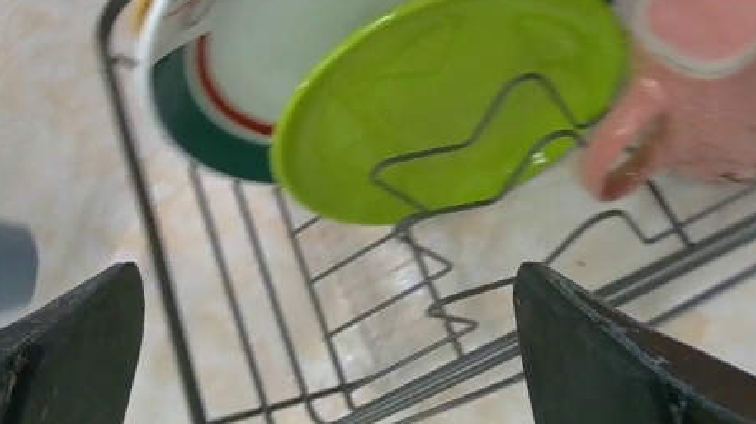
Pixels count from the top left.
> If this picture were projected onto a translucent screen, which side would the pink mug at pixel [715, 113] be on for someone watching from behind it: left or right?
left
> Would lifting the pink mug straight up in the picture leave it on the right side of the image?
yes
